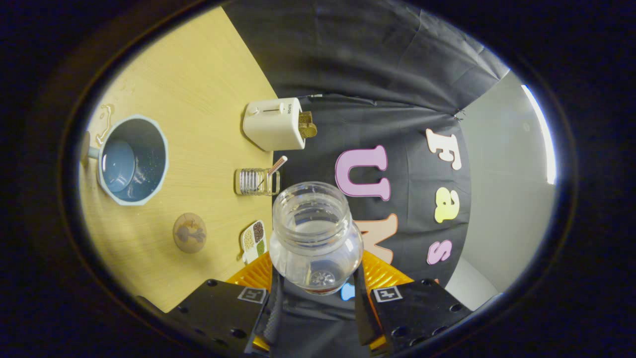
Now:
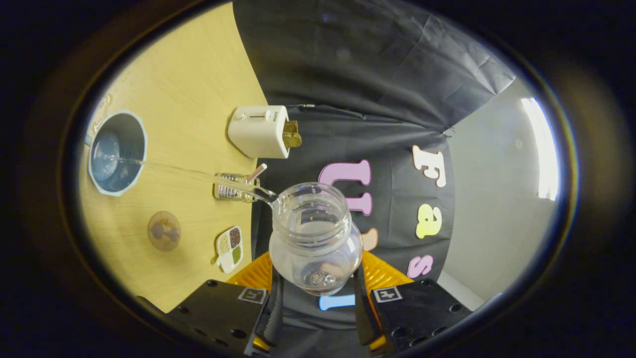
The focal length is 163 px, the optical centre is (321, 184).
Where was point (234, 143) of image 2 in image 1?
[250, 138]
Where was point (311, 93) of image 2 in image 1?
[319, 83]
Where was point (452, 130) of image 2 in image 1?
[463, 112]
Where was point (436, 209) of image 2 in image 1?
[453, 192]
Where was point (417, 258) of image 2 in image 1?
[436, 244]
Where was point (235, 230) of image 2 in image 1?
[258, 225]
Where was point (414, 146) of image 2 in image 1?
[427, 129]
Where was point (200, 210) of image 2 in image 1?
[224, 207]
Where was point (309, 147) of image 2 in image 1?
[323, 136]
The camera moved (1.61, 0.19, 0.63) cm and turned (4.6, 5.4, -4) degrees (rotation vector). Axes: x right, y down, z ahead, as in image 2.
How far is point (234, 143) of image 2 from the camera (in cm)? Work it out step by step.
Match in image 1: (250, 138)
Lens distortion: too large to triangulate
Depth by eye ≈ 44.8 cm
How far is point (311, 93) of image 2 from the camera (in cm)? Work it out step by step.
Match in image 1: (319, 83)
Lens distortion: too large to triangulate
Depth by eye ≈ 75.5 cm
